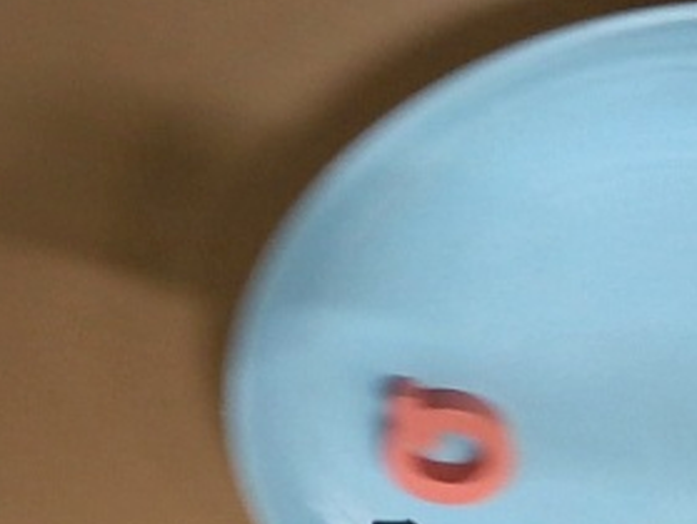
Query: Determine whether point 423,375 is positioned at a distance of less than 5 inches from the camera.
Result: no
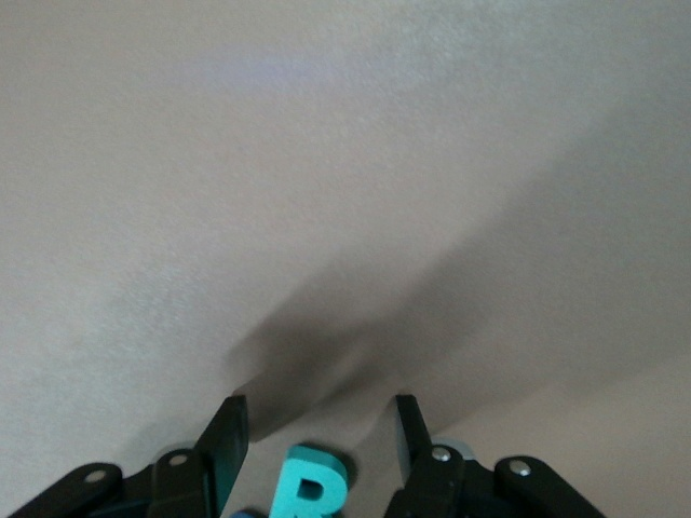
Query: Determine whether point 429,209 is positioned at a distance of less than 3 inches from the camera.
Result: no
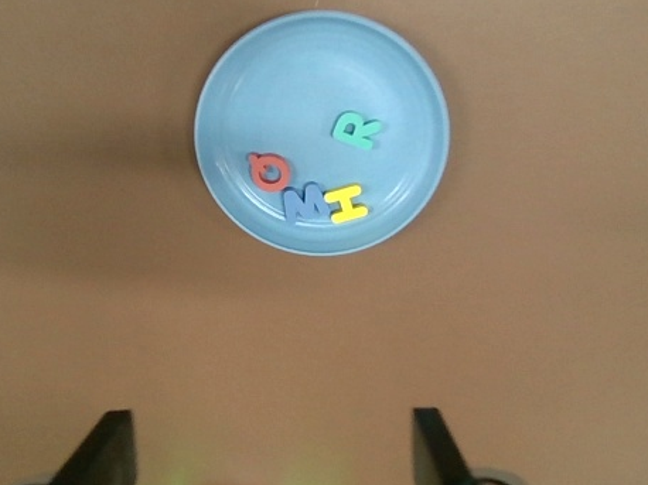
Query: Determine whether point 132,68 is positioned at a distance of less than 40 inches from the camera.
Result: yes
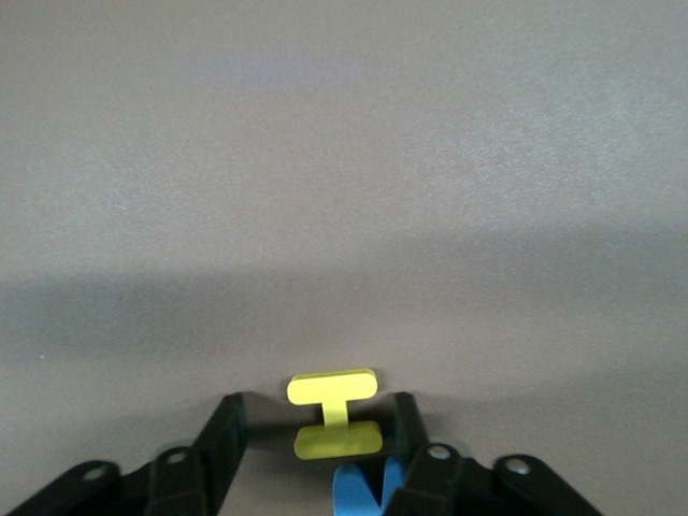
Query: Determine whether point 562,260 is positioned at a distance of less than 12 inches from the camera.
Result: yes
